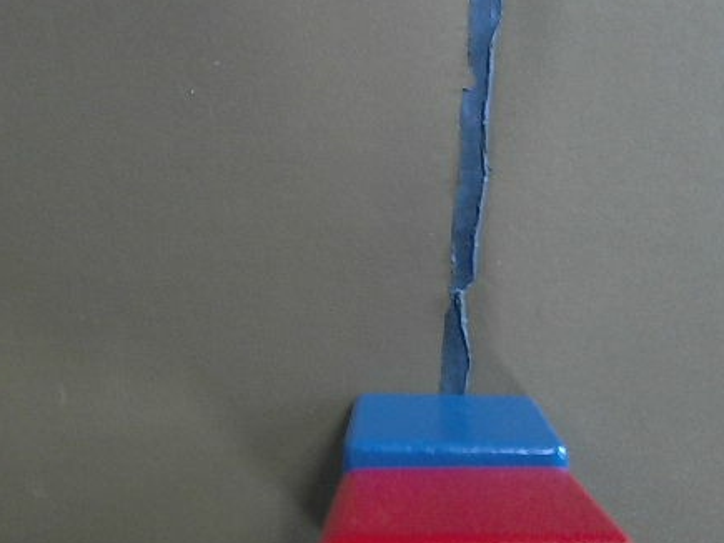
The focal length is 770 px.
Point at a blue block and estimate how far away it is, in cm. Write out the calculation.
Pixel: (396, 430)
Endpoints: (348, 433), (552, 430)
Apparent size = √((552 − 348)² + (433 − 430)²) = 204 px
True size ≈ 4.9 cm
Depth = focal length × true size / apparent size = 770 × 4.9 / 204 = 18.5 cm
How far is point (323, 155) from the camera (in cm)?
21.7
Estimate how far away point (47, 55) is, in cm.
21.5
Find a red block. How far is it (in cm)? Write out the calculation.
Pixel: (448, 535)
Endpoints: (323, 537), (626, 537)
Apparent size = 626 − 323 = 303 px
True size ≈ 5.1 cm
Depth = focal length × true size / apparent size = 770 × 5.1 / 303 = 13.0 cm
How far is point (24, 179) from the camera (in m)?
0.215
